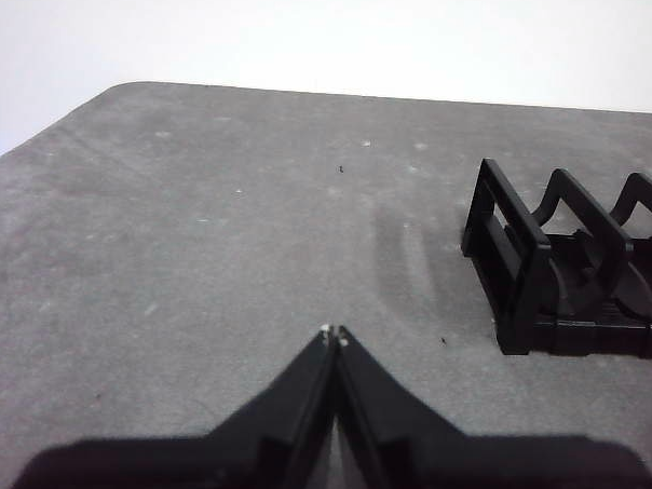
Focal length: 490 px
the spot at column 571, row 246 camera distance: 0.353 m
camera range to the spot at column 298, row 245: 0.382 m
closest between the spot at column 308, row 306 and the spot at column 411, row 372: the spot at column 411, row 372
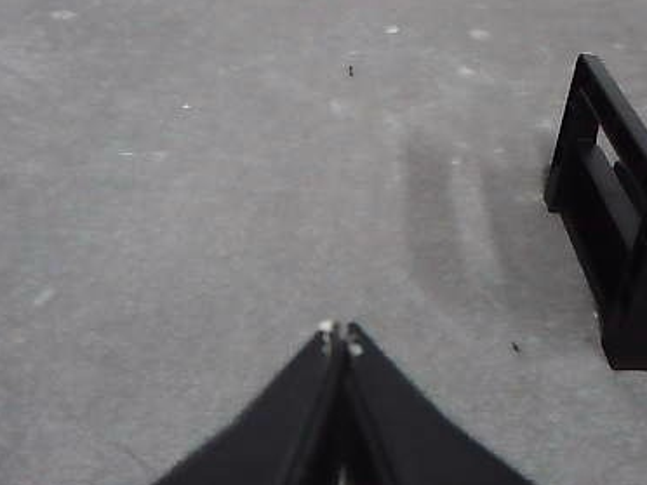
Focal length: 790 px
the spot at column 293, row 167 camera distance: 0.402 m
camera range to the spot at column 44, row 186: 0.375 m
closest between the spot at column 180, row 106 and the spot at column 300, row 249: the spot at column 300, row 249
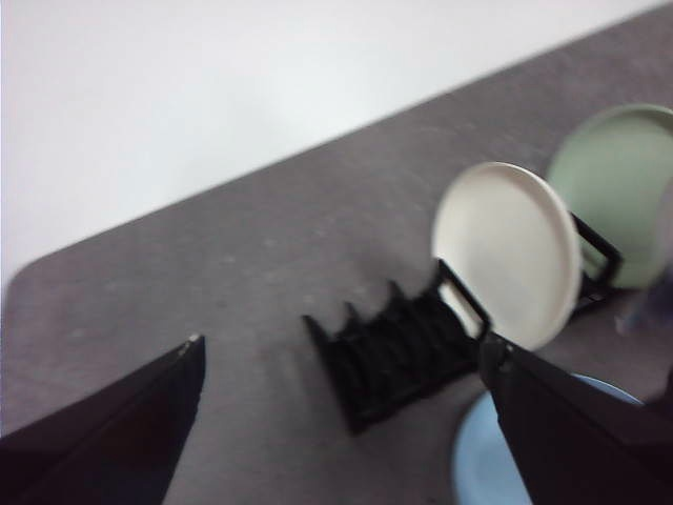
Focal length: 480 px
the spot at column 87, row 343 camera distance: 0.681 m
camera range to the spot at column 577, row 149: 0.567 m
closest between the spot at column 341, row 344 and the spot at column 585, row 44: the spot at column 341, row 344
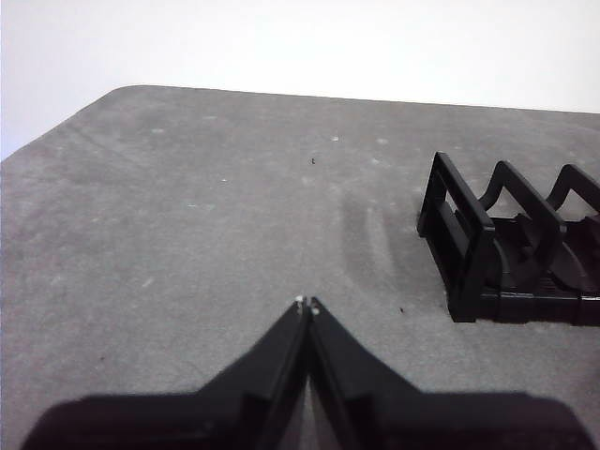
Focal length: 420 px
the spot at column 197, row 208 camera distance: 0.401 m
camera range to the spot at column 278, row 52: 0.710 m
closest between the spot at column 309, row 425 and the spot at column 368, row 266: the spot at column 309, row 425
